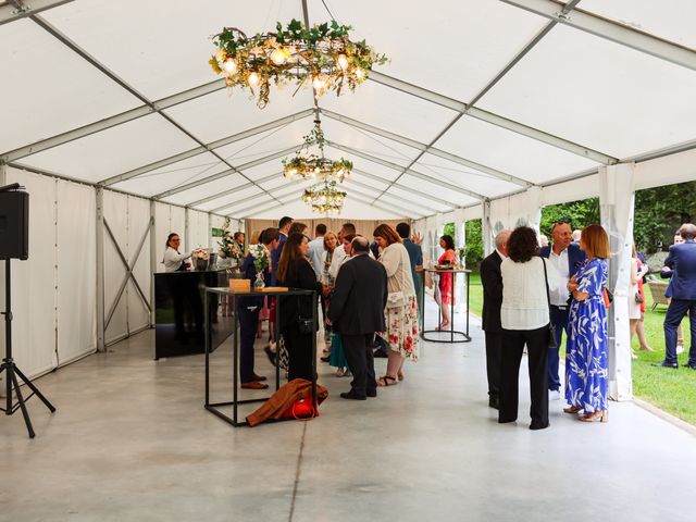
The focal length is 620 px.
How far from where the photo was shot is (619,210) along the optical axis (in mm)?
5832

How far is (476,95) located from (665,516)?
12.8ft

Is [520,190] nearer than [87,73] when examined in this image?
No

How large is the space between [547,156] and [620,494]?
163 inches

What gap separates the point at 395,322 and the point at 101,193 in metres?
4.69

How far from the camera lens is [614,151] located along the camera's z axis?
5.70m

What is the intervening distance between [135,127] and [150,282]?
17.0 ft

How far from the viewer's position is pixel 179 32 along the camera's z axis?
15.7 ft

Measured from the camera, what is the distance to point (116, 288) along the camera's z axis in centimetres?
934

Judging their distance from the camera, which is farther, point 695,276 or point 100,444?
point 695,276

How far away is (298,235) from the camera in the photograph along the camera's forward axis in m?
5.57

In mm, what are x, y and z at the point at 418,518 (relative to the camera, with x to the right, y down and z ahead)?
(367, 1345, 3227)

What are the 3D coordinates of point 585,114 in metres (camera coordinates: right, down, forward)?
(2.00, -1.23, 5.19)

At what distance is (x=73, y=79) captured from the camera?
4.85 m

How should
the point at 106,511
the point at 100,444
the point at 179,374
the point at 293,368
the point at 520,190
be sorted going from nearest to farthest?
the point at 106,511 → the point at 100,444 → the point at 293,368 → the point at 179,374 → the point at 520,190

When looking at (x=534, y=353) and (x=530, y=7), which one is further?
(x=534, y=353)

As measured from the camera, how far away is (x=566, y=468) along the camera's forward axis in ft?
13.1

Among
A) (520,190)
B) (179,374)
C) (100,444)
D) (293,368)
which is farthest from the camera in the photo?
(520,190)

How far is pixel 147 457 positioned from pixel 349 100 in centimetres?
501

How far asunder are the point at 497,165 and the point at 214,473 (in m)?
5.65

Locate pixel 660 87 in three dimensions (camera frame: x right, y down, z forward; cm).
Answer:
(217, -120, 428)

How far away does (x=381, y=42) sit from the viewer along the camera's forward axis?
5414 millimetres

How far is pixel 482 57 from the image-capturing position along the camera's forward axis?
491 cm
